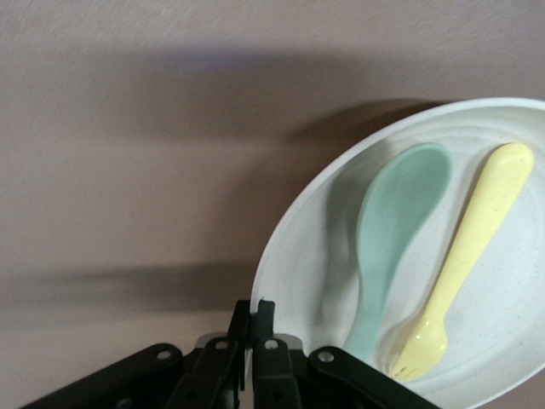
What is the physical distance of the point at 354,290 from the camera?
17.7 cm

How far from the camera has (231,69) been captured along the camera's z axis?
0.414 feet

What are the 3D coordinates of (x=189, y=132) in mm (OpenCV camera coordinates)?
(-35, -31, 133)

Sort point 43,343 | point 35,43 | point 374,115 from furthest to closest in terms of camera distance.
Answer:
point 43,343 > point 374,115 > point 35,43

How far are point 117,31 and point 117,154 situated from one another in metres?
0.04

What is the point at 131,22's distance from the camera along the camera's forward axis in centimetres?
11.5

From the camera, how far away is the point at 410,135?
0.458 ft

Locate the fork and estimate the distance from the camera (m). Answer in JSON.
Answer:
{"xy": [464, 260], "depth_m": 0.175}

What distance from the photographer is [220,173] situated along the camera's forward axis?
0.14 meters

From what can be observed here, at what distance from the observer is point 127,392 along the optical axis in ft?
0.31

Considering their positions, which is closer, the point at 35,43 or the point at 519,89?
the point at 35,43

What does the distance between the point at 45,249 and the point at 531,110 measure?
0.21 metres

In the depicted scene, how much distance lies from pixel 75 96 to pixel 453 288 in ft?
0.66

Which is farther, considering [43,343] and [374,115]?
[43,343]

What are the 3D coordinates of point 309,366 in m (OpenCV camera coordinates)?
(0.012, 0.054, 0.111)

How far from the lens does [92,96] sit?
4.81 inches

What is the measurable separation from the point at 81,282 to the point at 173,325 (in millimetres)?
49

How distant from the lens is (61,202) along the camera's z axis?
0.14 meters
